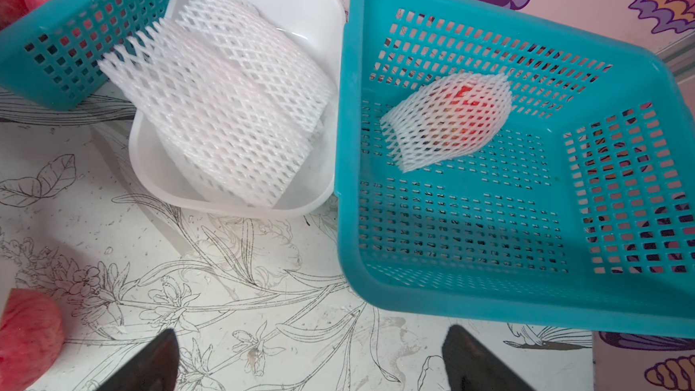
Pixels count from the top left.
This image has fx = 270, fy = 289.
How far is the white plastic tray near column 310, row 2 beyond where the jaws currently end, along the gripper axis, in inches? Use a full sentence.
The remaining forward travel before the fingers are even with the white plastic tray near column 310, row 2 is 11.3 in.

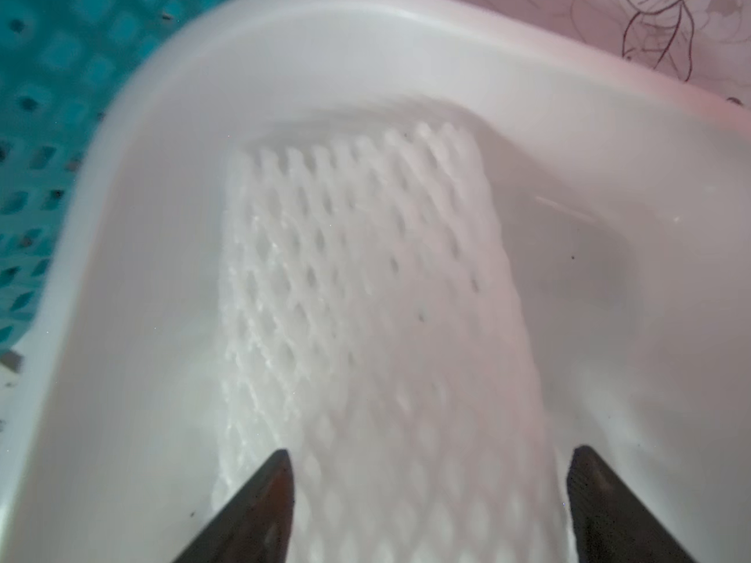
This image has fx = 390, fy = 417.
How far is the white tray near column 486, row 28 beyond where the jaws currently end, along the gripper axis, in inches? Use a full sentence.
The remaining forward travel before the fingers are even with the white tray near column 486, row 28 is 1.0 in.

